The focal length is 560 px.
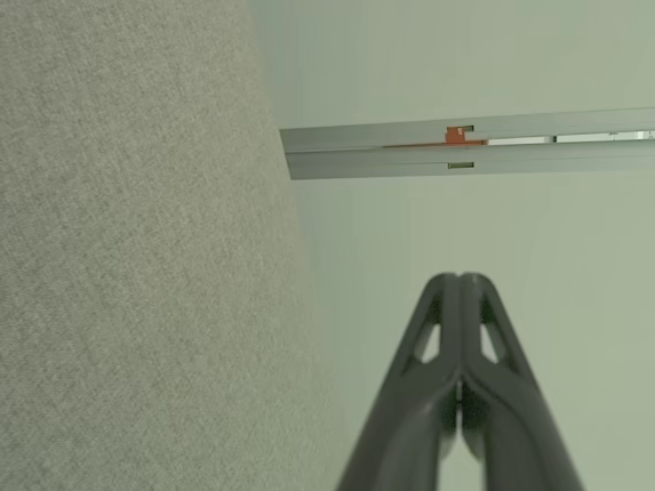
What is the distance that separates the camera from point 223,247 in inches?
12.48

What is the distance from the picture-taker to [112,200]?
0.235 meters

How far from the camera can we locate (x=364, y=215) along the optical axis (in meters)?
0.779

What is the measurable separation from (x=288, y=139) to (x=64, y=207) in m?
0.563

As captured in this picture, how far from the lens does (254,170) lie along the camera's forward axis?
365mm

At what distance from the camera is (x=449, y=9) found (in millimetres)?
634

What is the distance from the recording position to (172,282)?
26.9 centimetres

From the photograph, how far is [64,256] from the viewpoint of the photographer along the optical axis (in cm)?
21.1

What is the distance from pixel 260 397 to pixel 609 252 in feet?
1.836

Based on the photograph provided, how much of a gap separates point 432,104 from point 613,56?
22.2 centimetres

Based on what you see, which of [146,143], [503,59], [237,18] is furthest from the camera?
[503,59]

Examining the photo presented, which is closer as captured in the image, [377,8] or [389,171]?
[377,8]

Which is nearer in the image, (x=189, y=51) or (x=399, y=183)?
(x=189, y=51)

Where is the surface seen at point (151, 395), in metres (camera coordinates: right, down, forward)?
(-0.073, 0.064, 0.251)

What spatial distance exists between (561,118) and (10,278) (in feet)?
2.043

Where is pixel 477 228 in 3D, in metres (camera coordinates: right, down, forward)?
(0.206, -0.024, 0.744)

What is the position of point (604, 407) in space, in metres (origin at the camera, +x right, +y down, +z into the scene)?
(0.444, 0.263, 0.825)

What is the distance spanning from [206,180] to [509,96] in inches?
18.78

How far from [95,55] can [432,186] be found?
1.815 feet

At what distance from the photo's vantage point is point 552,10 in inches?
23.67

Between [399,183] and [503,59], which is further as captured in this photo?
[399,183]

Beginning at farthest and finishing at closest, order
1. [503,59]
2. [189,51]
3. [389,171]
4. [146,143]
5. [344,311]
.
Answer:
[344,311], [389,171], [503,59], [189,51], [146,143]

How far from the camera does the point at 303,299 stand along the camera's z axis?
44.3 centimetres
